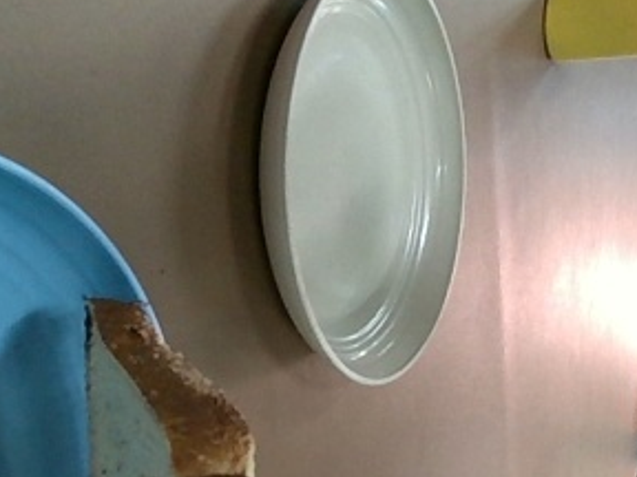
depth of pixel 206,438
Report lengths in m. 0.165
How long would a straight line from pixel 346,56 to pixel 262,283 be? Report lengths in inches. 4.9
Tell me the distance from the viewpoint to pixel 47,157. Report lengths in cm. 26.6
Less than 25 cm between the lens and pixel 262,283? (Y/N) N
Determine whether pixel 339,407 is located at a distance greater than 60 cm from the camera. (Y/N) N
